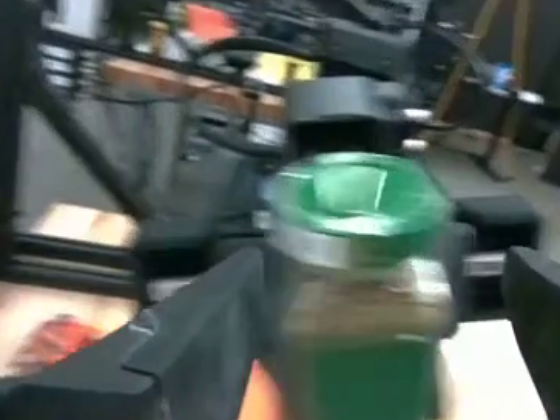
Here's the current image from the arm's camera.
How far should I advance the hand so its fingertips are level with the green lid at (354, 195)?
Roughly 2.8 cm ahead of the tips.
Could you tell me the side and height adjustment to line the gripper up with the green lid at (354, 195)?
0.9 cm to the left and 0.7 cm up, then it's aligned.
